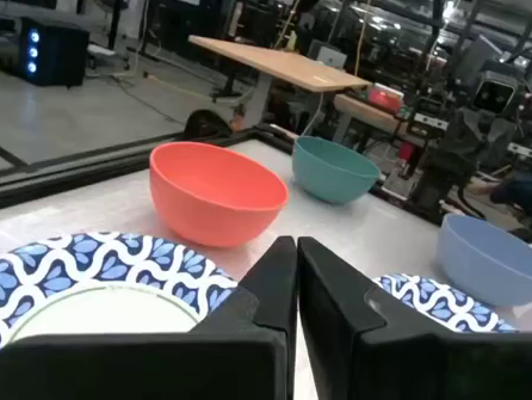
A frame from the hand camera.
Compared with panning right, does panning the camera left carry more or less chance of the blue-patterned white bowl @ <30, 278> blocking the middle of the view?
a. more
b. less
a

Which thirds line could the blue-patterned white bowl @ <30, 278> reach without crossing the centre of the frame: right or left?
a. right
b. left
b

